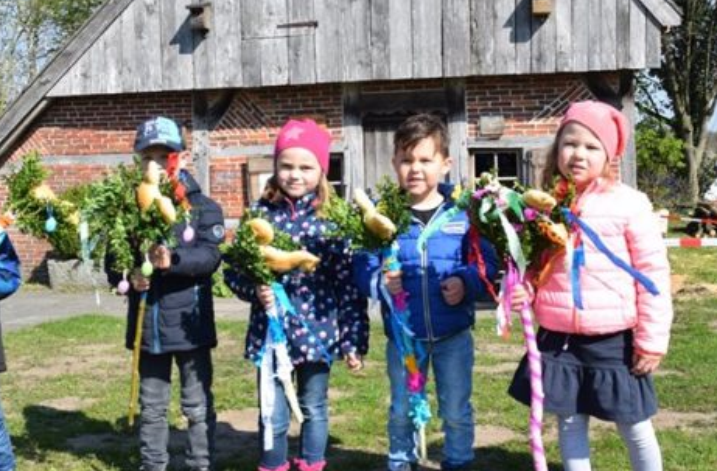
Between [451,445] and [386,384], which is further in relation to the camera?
[386,384]

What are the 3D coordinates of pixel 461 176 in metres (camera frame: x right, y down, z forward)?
(1.24, -0.72, 10.95)

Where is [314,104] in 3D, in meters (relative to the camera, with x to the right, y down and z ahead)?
(-0.55, -1.66, 11.50)

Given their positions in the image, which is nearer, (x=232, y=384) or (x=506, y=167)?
(x=232, y=384)

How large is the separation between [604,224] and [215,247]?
6.01 feet

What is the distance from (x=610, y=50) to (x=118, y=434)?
719cm

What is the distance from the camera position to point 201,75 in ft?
37.8

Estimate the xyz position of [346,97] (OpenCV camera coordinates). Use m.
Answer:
(-0.16, -1.75, 11.38)

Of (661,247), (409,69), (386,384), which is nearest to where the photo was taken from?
(661,247)

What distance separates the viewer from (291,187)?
4.13m

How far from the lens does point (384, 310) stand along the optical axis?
4.10 meters

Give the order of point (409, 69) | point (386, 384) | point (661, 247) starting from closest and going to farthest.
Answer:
point (661, 247)
point (386, 384)
point (409, 69)

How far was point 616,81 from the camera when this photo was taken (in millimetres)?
10618

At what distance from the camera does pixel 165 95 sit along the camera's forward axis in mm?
12052

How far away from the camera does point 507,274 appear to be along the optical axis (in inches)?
149

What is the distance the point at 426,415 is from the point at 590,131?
56.8 inches

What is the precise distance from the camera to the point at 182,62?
1158 cm

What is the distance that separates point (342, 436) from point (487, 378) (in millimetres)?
1746

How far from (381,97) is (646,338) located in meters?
8.08

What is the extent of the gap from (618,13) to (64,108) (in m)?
7.37

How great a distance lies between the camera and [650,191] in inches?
934

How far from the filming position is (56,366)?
785 cm

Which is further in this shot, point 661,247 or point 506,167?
point 506,167
